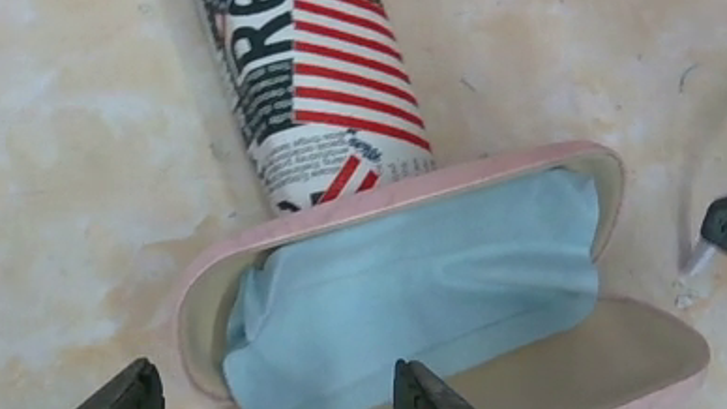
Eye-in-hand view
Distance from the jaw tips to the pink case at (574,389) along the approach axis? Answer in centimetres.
4.0 centimetres
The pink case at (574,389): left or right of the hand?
right
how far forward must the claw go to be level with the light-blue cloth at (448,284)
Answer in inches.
2.9 inches
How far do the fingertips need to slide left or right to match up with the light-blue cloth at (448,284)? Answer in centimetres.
right: 5.5 centimetres
